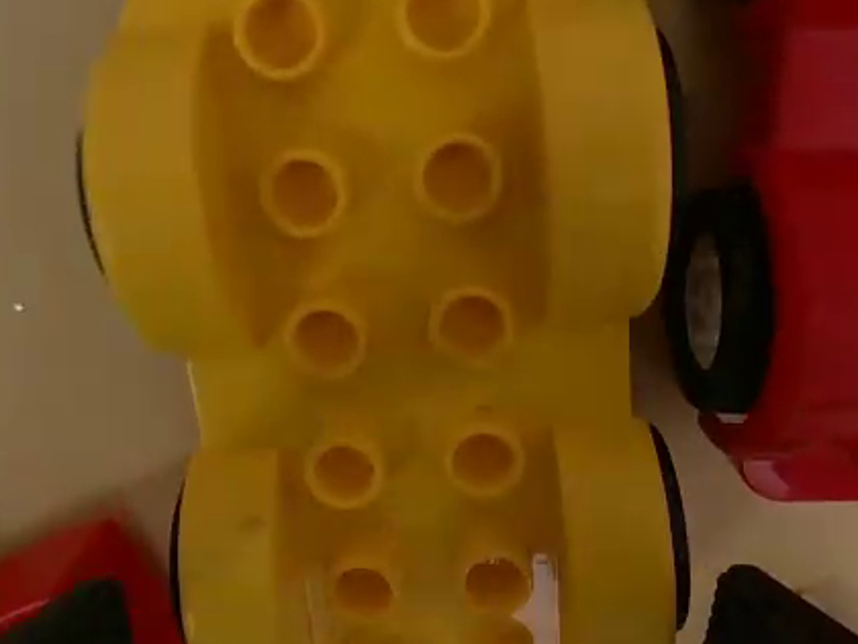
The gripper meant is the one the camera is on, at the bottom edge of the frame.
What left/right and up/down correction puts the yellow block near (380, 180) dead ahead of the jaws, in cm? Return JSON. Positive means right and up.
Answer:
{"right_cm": 0, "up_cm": 5}
